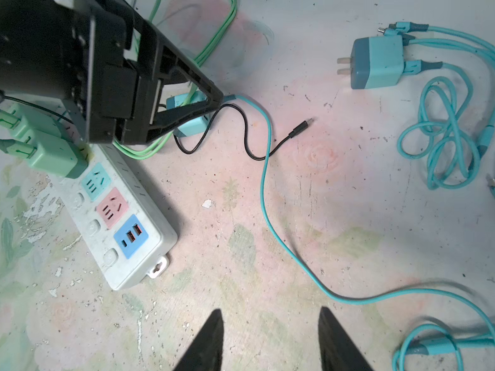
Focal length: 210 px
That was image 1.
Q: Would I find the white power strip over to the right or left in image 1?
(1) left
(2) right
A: (1) left
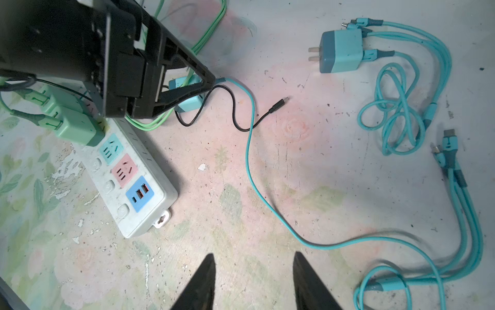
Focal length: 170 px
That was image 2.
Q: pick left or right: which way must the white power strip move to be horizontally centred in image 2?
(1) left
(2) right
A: (2) right
